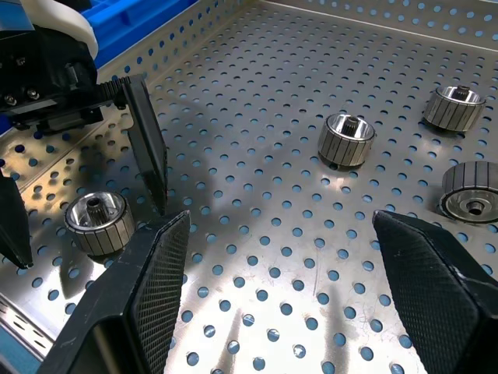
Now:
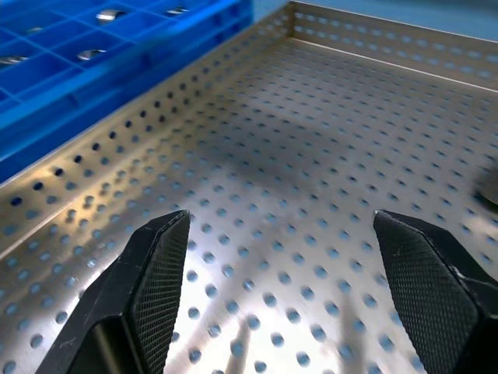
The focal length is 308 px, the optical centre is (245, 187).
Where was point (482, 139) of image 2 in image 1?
[428, 79]
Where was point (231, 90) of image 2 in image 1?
[206, 49]
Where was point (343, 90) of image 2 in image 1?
[309, 44]
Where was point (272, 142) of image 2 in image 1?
[248, 91]
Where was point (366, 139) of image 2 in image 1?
[331, 84]
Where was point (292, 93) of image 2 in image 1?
[263, 48]
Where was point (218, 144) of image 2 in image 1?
[198, 95]
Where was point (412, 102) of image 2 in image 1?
[370, 51]
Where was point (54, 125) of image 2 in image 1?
hidden
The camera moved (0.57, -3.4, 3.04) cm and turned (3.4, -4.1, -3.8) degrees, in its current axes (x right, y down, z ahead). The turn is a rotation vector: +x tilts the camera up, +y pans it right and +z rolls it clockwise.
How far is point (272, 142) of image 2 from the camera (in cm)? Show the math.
Match in image 1: (248, 91)
Lens distortion: small
Without the rotation = (248, 91) rotated by (-3.4, 4.1, 3.8) degrees = (276, 111)
Parallax in y = 111 − 142 = -31 px
Pixels from centre = 111 − 187 = -76 px
Depth = (focal length × move down − pixels from centre × move ahead) ÷ parallax = (308 × (-3.4) − (-76) × 3.04) ÷ (-31) = (-1047.2 − (-231.04)) ÷ (-31) = -816.16 ÷ (-31) = 26.3 cm
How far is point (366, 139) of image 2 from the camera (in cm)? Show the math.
Match in image 1: (331, 84)
Lens distortion: small
Without the rotation = (331, 84) rotated by (-3.4, 4.1, 3.8) degrees = (360, 108)
Parallax in y = 108 − 139 = -31 px
Pixels from centre = 108 − 187 = -79 px
Depth = (focal length × move down − pixels from centre × move ahead) ÷ parallax = (308 × (-3.4) − (-79) × 3.04) ÷ (-31) = (-1047.2 − (-240.16)) ÷ (-31) = -807.04 ÷ (-31) = 26.0 cm
